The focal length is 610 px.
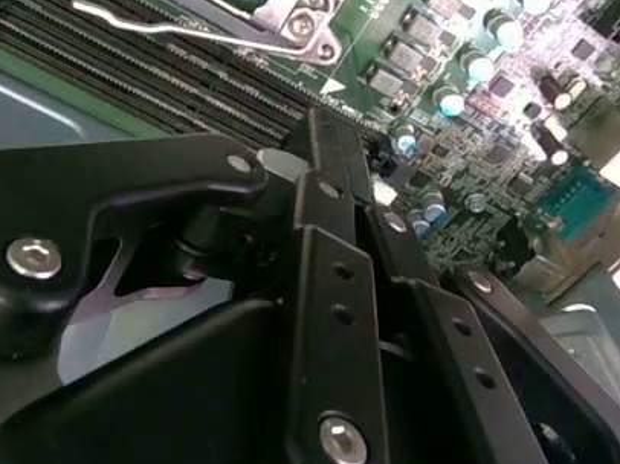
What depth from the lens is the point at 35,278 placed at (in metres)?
0.070

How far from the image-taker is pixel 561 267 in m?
0.226

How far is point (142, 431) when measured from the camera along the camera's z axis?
0.065 m

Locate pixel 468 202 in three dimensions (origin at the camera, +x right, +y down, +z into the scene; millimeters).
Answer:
(61, -12, 238)

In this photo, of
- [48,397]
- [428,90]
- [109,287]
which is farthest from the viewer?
[428,90]

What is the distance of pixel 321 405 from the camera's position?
70 mm

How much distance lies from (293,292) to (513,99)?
0.506 feet

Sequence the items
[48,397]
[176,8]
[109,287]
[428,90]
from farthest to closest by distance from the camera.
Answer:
1. [428,90]
2. [176,8]
3. [109,287]
4. [48,397]

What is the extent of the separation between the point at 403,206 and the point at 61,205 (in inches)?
6.71

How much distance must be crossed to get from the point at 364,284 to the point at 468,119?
13.9 cm

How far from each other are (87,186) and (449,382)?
2.32 inches

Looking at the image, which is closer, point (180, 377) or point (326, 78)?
point (180, 377)

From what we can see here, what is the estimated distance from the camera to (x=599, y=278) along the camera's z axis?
0.216 metres

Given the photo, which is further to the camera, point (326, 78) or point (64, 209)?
point (326, 78)

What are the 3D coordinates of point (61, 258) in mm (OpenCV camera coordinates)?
(-31, 3, 74)

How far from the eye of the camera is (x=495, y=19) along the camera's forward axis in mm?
193

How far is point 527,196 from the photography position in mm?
237

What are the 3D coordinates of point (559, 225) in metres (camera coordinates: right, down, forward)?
(0.095, -0.003, 0.237)

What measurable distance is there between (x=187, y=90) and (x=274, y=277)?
12.1cm

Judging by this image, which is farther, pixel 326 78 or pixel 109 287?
pixel 326 78

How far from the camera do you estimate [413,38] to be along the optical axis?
0.196 m

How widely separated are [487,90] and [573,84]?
2.8 cm

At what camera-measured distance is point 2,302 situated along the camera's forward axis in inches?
2.63
